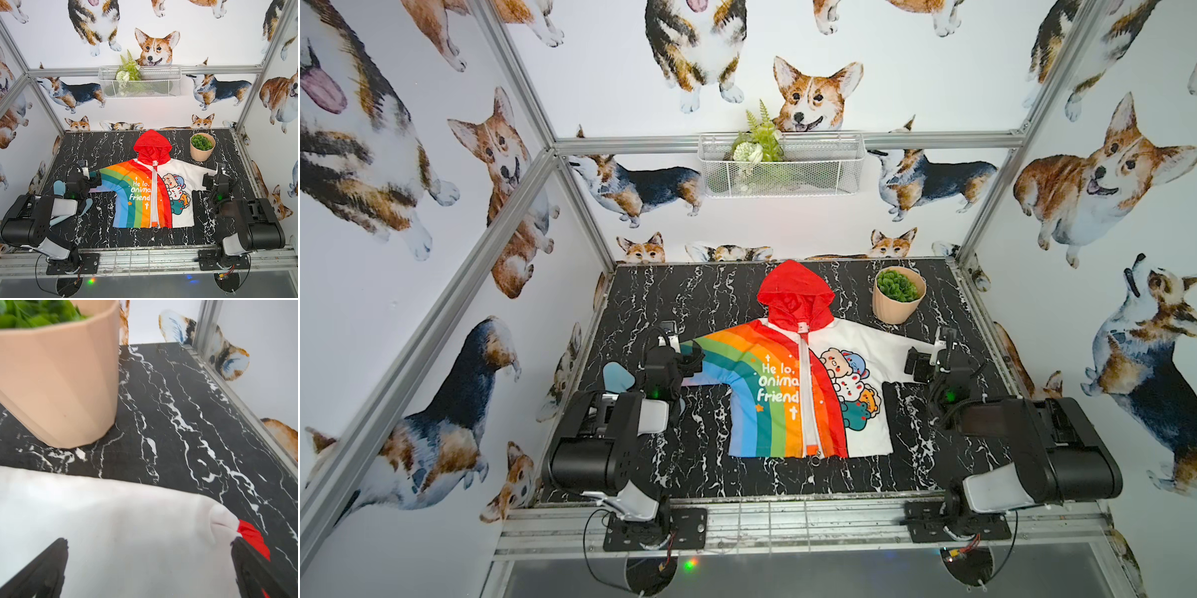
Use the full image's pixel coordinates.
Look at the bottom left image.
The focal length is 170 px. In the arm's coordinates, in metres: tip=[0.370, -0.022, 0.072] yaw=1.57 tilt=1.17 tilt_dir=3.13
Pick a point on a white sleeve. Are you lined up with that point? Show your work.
White sleeve: at (73, 511)
Where the gripper would land if lowered straight down: (149, 562)
Offset right in the picture ≈ -0.070 m
Offset up in the picture ≈ 0.036 m
Picture right, in the arm's axes = (cos(yaw), sin(yaw)) = (cos(1.57), sin(1.57)) = (0.001, 1.000)
Picture up, in the arm's axes = (-sin(yaw), cos(yaw)) = (-1.000, 0.001)
Move = offset right * picture right + offset up * picture up = -0.070 * (0.001, 1.000) + 0.036 * (-1.000, 0.001) = (-0.036, -0.070) m
Goal = tip + move = (0.370, -0.022) + (-0.036, -0.070) = (0.334, -0.092) m
Distance to move = sqrt((-0.036)^2 + (-0.070)^2) = 0.079 m
Lined up (within 0.02 m)? 0.079 >= 0.02, so no
